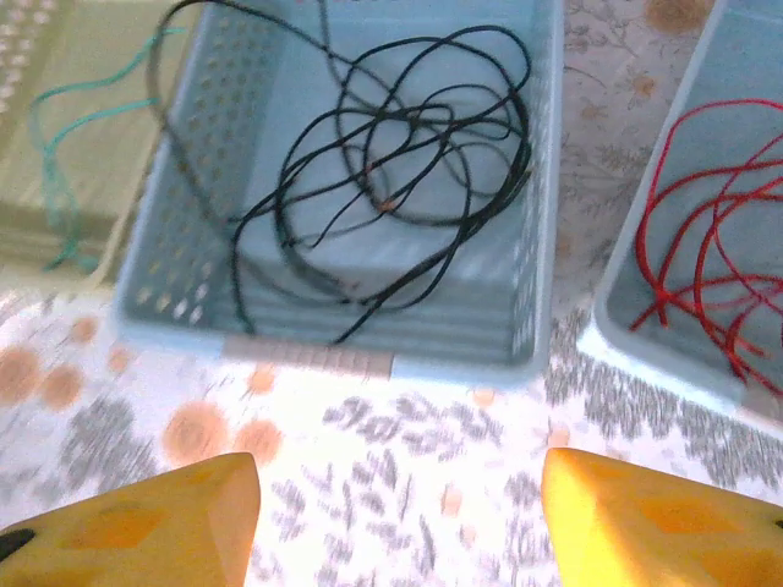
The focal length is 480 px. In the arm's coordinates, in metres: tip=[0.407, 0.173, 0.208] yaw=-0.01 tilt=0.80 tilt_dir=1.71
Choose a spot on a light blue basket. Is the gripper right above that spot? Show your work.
Light blue basket: pixel (480, 333)
Spot straight below the gripper: (447, 469)
Offset right in the picture ≈ 0.023 m
Offset up in the picture ≈ 0.076 m
Picture right, in the arm's axes = (cos(yaw), sin(yaw)) = (cos(-0.01), sin(-0.01)) = (1.000, -0.010)
Picture up, in the arm's axes = (-sin(yaw), cos(yaw)) = (0.010, 1.000)
Move = offset right × picture right + offset up × picture up = 0.023 × (1.000, -0.010) + 0.076 × (0.010, 1.000) = (0.024, 0.076) m
New position = tip + move = (0.407, 0.173) + (0.024, 0.076) = (0.431, 0.249) m
Length of the move = √(0.024² + 0.076²) = 0.080 m
Lined up (within 0.02 m)? 0.080 ≥ 0.02, so no
